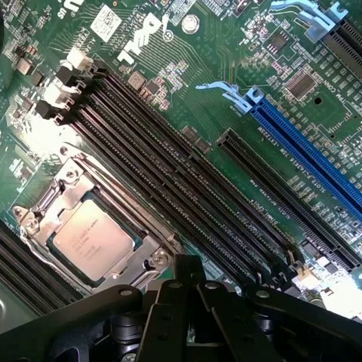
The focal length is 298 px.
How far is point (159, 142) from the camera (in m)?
0.15
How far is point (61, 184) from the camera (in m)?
0.17
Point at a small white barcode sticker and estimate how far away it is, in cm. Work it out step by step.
Location: (105, 22)
Edges: (96, 17), (115, 30)
Size in the image = √((115 − 96)² + (30 − 17)²) = 23 px
Real size ≈ 1.2 cm
Distance = focal length × real size / size in the image = 298 × 1.2 / 23 = 15.5 cm
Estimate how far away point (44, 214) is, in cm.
18.0
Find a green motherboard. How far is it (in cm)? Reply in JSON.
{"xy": [179, 75], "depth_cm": 14.3}
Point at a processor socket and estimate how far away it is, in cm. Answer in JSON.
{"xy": [100, 237], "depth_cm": 17.3}
